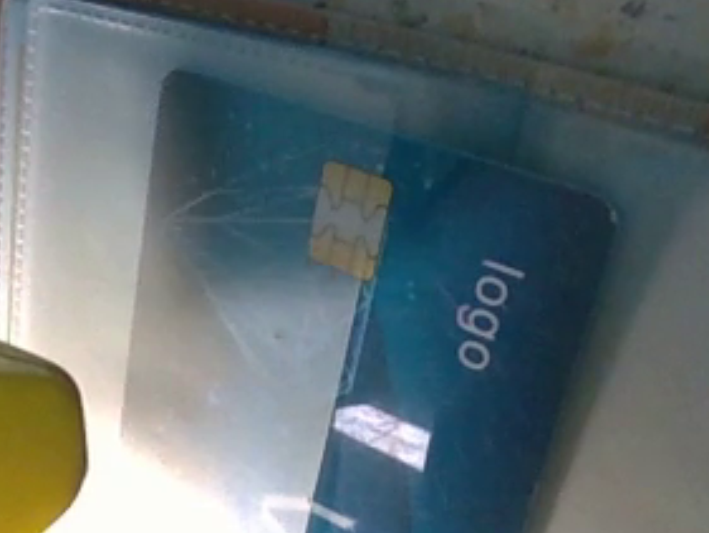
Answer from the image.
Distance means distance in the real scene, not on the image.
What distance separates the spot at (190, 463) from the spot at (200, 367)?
1.4 centimeters.

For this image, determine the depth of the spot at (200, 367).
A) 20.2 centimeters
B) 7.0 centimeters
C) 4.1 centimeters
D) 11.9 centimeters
D)

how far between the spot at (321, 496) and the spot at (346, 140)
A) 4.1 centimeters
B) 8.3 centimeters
A)

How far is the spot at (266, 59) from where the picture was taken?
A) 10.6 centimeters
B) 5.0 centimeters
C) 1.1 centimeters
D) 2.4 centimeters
A)

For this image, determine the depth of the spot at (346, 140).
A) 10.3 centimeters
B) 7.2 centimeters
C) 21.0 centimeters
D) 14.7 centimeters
A)

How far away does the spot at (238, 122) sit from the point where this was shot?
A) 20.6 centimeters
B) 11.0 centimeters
B)

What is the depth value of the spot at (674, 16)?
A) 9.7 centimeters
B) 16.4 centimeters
A)

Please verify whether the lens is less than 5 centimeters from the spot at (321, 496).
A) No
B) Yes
A)

